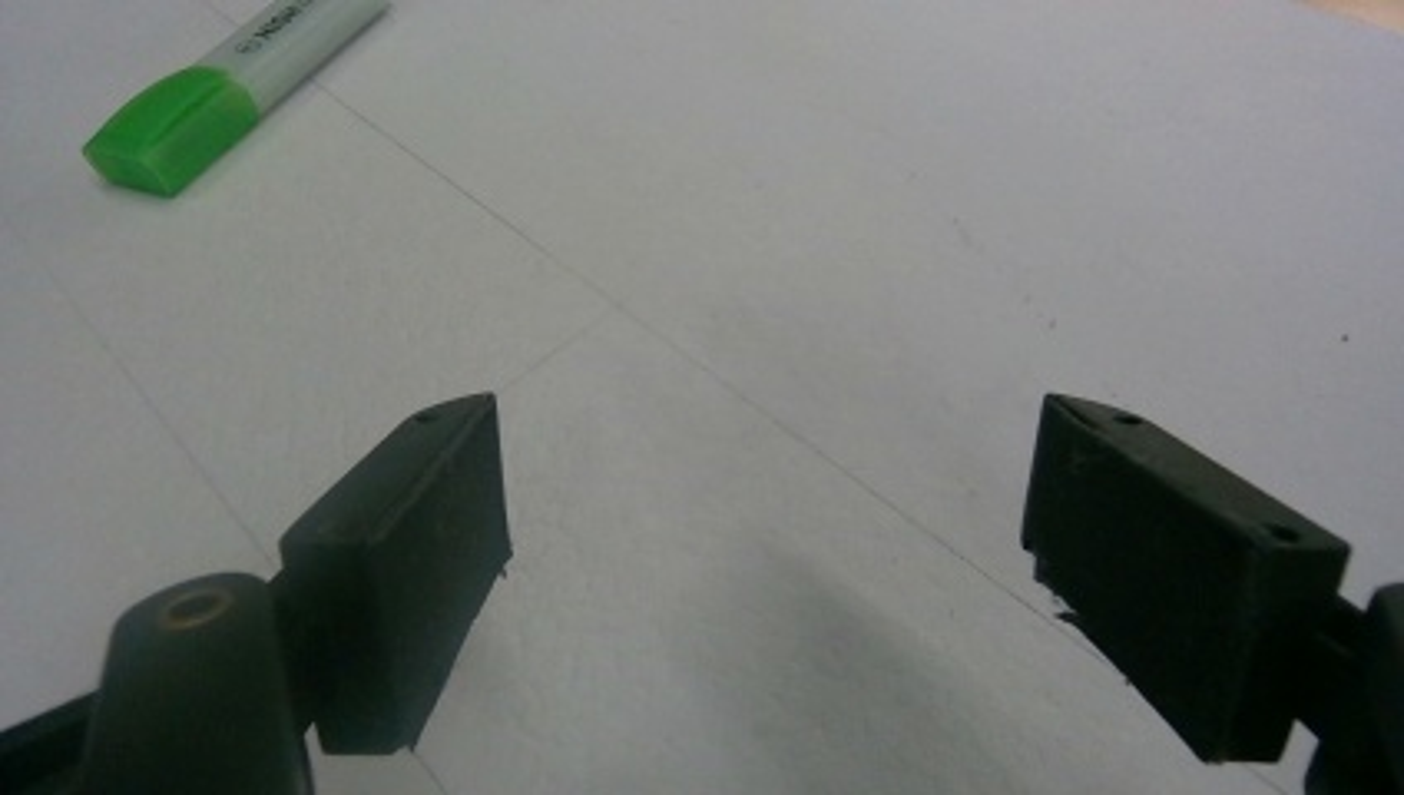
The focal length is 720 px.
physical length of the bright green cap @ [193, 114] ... 4.2 centimeters
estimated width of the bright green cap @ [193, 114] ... 2.7 centimeters
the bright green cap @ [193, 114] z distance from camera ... 20.2 centimeters
